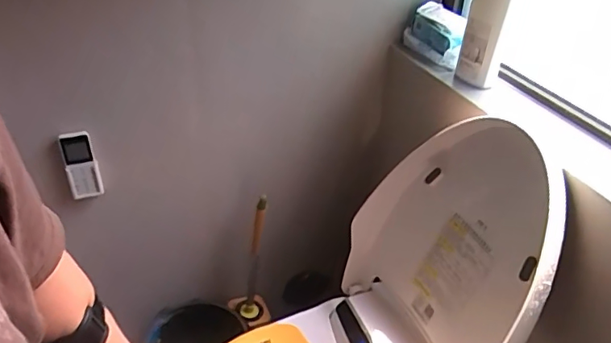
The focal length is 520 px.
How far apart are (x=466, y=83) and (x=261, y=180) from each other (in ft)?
2.46

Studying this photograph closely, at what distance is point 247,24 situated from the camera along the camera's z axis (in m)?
1.13

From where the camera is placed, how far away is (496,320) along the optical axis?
84.4 cm

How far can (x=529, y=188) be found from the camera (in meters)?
0.78

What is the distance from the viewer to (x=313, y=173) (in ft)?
4.82

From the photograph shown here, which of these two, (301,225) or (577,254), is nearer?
(577,254)

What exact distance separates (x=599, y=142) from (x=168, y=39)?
751 mm

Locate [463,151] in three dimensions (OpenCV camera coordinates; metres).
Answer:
(0.273, -0.034, 0.894)

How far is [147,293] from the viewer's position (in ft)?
4.38

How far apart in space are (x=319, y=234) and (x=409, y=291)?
490mm

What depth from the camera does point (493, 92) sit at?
933 mm

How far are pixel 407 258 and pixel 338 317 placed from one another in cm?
20.2

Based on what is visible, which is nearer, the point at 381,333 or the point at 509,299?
the point at 509,299

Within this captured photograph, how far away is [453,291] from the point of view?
920 millimetres

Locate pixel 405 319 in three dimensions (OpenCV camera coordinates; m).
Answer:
(0.194, 0.289, 1.007)

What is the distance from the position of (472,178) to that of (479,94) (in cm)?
16.3

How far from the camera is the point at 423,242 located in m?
1.00

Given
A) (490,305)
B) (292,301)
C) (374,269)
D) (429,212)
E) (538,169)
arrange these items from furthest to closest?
(292,301), (374,269), (429,212), (490,305), (538,169)

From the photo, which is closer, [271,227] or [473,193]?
[473,193]

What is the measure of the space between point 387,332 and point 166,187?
1.912 feet

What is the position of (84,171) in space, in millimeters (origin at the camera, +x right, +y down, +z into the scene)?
(-441, -1, 1029)

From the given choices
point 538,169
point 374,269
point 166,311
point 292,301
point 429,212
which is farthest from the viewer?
point 292,301

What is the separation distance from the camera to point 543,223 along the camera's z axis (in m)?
0.75
